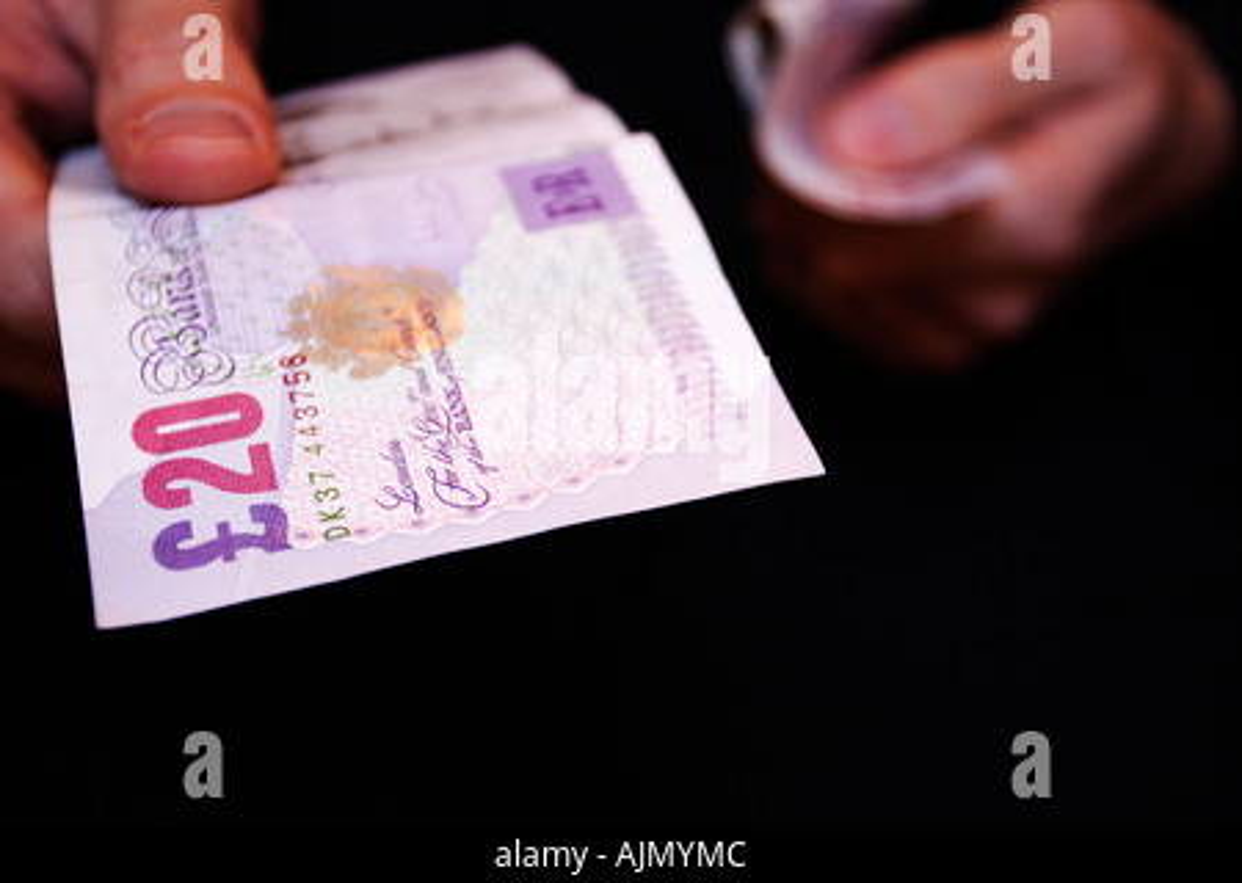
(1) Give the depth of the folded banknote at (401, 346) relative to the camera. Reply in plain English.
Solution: Approximately 17.3 centimetres.
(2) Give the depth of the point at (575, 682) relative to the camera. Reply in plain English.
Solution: Approximately 18.6 centimetres.
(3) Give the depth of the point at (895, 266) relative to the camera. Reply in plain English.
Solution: Approximately 21.5 centimetres.
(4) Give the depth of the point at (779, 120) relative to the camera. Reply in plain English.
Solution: Approximately 18.9 centimetres.
